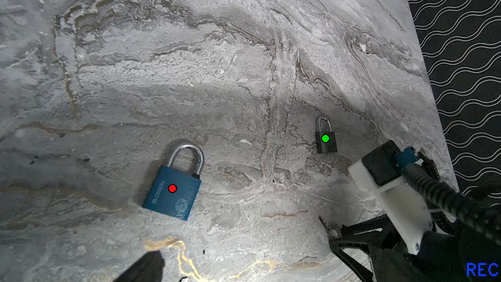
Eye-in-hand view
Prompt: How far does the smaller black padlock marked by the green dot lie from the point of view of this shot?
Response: 31.2cm

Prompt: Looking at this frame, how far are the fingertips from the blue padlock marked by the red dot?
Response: 12.5cm

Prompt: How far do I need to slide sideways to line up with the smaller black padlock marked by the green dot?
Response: 7.9cm to the right

